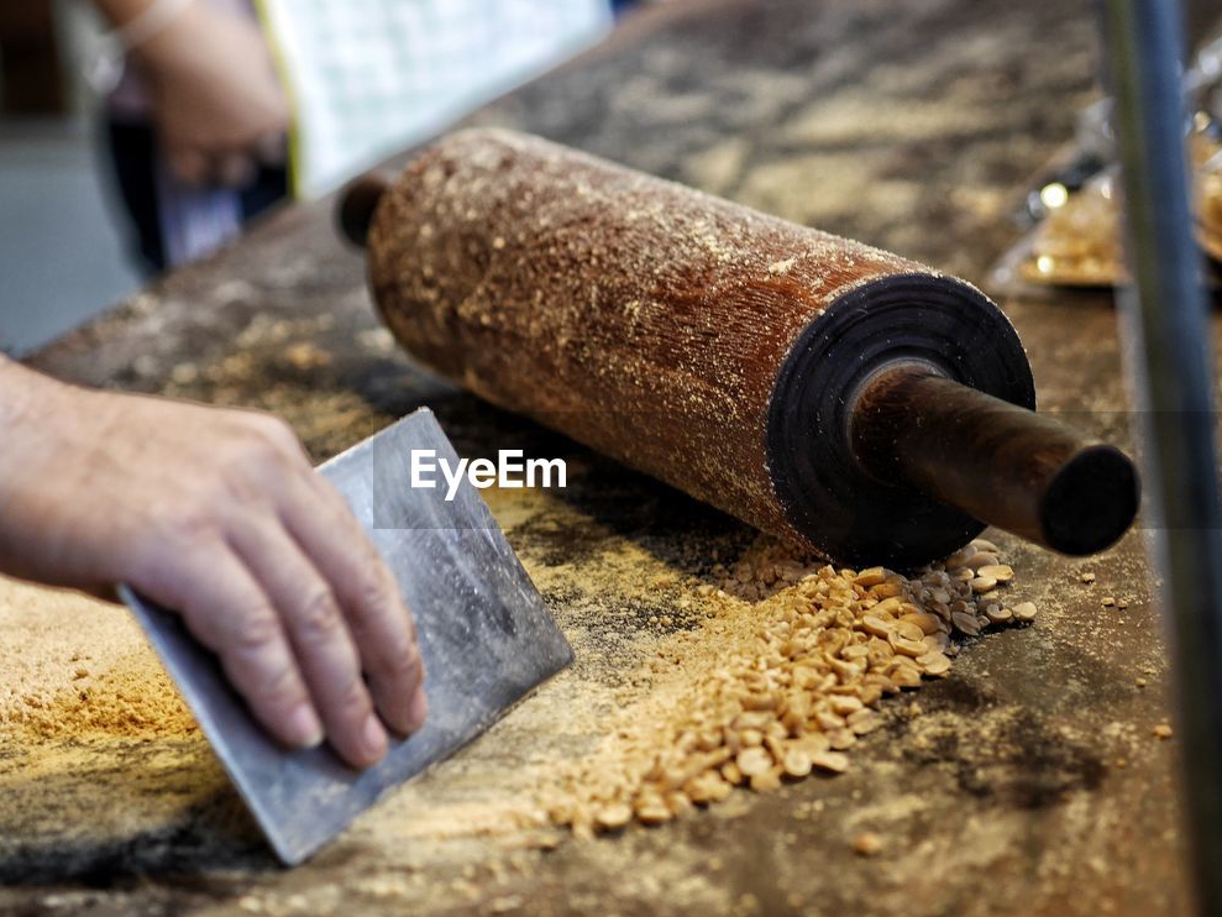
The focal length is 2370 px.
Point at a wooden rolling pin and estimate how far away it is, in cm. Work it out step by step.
Pixel: (727, 352)
Edges: (346, 200), (1131, 517)
Apparent size = √((1131 - 346)² + (517 - 200)²) = 847 px
Physical size ≈ 29.5 cm
Distance = focal length × physical size / apparent size = 2370 × 29.5 / 847 = 82.5 cm
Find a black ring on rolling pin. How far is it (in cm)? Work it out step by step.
Pixel: (835, 392)
Edges: (819, 550), (943, 278)
Apparent size = √((943 - 819)² + (550 - 278)²) = 299 px
Physical size ≈ 10.2 cm
Distance = focal length × physical size / apparent size = 2370 × 10.2 / 299 = 80.8 cm
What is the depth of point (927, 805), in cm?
69.7
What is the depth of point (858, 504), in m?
0.814
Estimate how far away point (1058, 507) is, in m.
0.717
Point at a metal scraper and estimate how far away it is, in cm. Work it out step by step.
Pixel: (452, 642)
Edges: (250, 810), (491, 515)
Apparent size = √((491 - 250)² + (810 - 515)²) = 381 px
Physical size ≈ 12.1 cm
Distance = focal length × physical size / apparent size = 2370 × 12.1 / 381 = 75.3 cm
